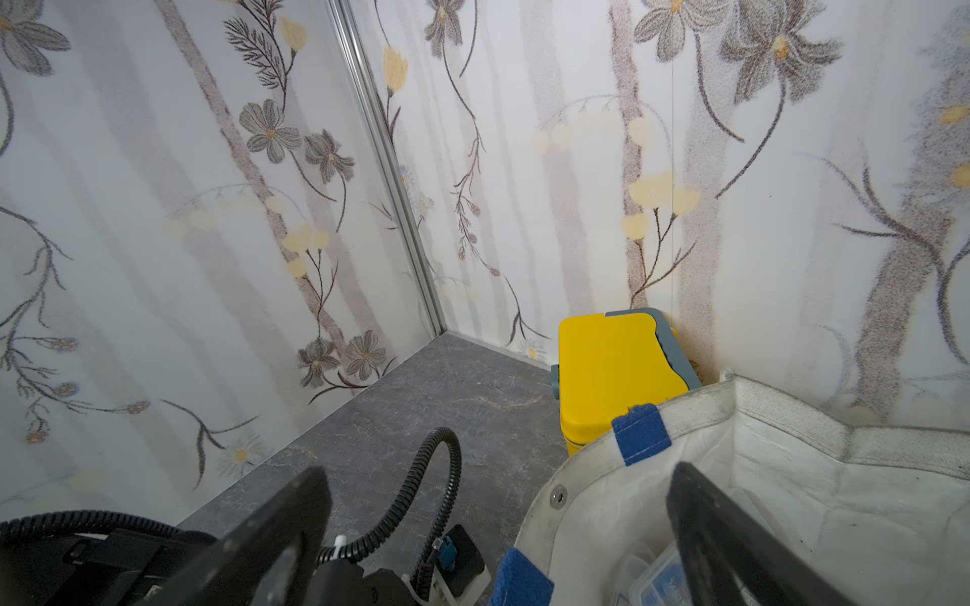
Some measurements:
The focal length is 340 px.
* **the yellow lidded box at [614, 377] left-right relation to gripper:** Right
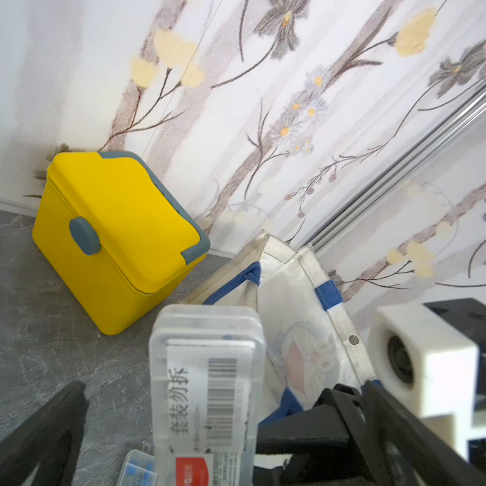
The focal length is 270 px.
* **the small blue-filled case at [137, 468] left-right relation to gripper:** Left
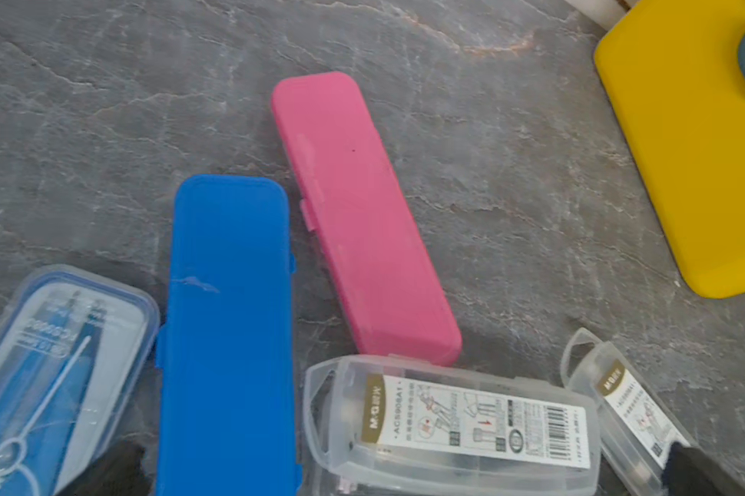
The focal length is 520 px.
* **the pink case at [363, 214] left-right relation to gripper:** Left
